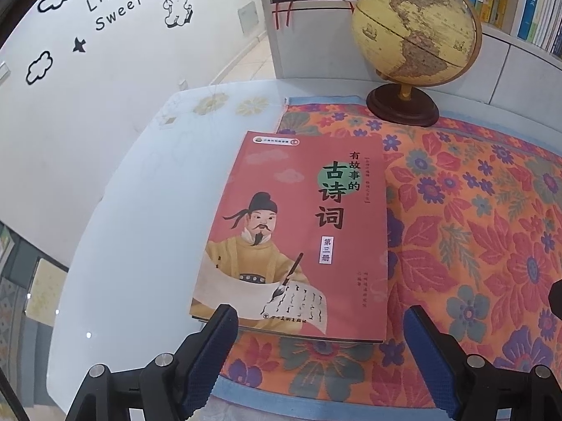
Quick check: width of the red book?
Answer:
16.5 centimeters.
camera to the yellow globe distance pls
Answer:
22.0 centimeters.
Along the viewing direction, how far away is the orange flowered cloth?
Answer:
29.6 centimeters.
